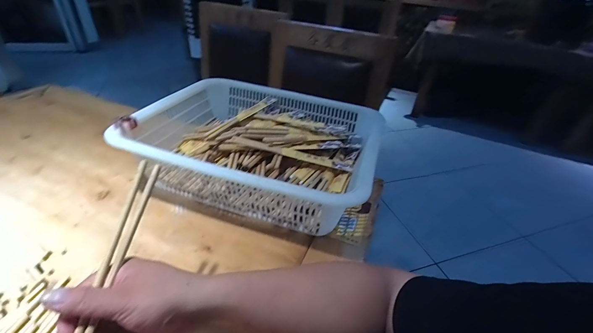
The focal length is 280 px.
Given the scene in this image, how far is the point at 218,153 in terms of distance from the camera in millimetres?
547

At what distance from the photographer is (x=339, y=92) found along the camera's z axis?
109.3 centimetres

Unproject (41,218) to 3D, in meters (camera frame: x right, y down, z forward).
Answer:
(-0.423, 0.087, 0.471)

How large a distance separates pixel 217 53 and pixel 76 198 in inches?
42.32

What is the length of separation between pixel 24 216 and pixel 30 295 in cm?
17.5

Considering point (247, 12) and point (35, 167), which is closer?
point (35, 167)

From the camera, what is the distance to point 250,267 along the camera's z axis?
422mm

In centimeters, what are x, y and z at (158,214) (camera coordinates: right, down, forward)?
(-24.0, 8.5, 49.6)

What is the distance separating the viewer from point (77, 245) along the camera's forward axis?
440 millimetres

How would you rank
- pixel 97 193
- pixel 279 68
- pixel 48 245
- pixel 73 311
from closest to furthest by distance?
pixel 73 311, pixel 48 245, pixel 97 193, pixel 279 68

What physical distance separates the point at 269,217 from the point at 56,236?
0.34m

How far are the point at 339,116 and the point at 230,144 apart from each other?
0.912 ft

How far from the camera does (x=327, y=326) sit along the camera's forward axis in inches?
11.77

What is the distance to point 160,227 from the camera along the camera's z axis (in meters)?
0.48

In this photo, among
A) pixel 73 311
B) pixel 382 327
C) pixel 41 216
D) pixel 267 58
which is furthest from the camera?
pixel 267 58

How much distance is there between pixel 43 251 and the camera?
0.42m

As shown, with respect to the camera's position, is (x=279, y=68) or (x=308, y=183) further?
(x=279, y=68)

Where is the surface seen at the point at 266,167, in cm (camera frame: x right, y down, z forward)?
(-5.6, 0.2, 53.4)

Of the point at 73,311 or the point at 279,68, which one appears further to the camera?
the point at 279,68

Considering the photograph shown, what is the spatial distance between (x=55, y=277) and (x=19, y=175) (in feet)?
0.97

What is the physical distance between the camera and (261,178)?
40.3cm

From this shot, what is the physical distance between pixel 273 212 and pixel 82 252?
29.5cm

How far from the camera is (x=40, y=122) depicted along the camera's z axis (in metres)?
0.73
